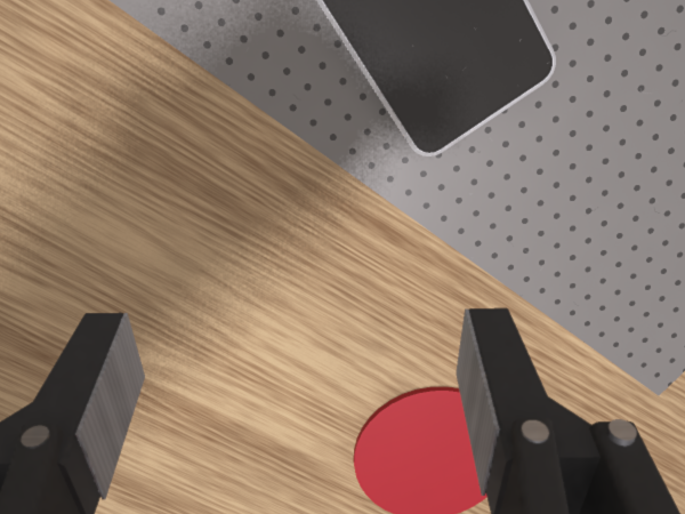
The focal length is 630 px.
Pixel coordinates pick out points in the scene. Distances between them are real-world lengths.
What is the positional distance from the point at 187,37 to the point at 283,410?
189 millimetres

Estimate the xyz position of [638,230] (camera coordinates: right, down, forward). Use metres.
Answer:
(0.143, -0.013, 0.307)

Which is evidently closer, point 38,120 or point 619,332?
point 38,120

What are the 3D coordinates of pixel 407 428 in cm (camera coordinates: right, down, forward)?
(3.4, 9.2, 33.7)

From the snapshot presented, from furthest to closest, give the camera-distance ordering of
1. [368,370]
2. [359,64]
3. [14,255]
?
[368,370] → [14,255] → [359,64]

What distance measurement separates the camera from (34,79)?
263mm

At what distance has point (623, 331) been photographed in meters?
0.328

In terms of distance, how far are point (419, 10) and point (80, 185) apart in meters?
0.164

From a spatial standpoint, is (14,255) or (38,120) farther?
(14,255)

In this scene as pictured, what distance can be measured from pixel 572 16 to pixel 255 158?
5.81 inches

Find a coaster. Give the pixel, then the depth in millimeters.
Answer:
(418, 456), 345 millimeters

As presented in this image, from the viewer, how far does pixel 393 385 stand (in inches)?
13.05

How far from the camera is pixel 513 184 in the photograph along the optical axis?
29.4 cm

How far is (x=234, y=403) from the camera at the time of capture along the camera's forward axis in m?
0.329

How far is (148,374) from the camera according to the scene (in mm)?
319

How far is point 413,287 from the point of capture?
1.020 ft

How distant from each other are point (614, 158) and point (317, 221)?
140 mm

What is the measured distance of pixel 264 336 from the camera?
1.034ft
